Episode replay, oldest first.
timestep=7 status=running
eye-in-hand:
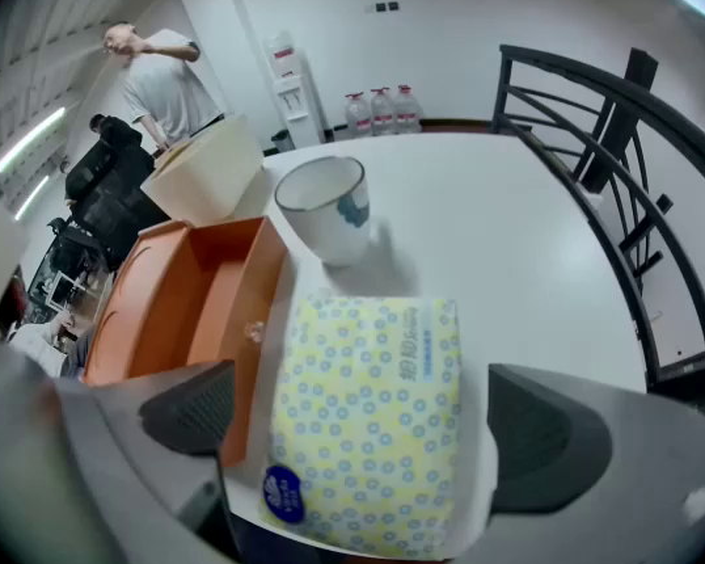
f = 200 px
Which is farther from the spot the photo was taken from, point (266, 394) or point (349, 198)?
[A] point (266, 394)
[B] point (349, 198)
A

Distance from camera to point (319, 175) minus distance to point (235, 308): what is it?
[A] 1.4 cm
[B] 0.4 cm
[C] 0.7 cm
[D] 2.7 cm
D

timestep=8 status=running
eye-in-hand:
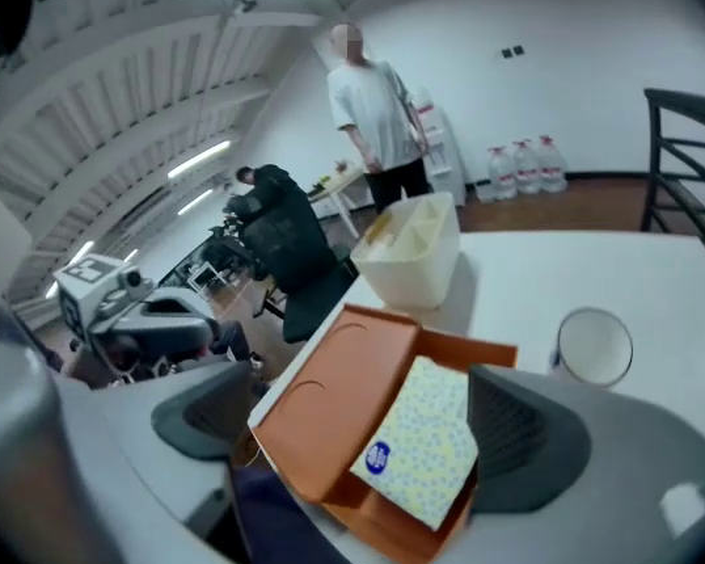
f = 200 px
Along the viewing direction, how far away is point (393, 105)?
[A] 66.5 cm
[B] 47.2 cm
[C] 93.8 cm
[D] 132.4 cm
C

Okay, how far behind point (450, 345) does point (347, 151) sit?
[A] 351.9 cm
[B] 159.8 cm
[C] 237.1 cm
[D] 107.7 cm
C

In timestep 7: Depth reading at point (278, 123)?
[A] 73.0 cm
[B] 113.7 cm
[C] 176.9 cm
C

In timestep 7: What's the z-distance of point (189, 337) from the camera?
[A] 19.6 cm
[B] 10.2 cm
A

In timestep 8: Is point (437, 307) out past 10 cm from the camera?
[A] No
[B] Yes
B

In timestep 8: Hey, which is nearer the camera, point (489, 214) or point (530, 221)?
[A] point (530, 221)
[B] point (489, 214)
A

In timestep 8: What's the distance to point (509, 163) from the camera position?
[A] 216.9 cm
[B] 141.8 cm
B

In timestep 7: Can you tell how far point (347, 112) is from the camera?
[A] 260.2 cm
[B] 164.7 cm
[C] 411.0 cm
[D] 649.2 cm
B

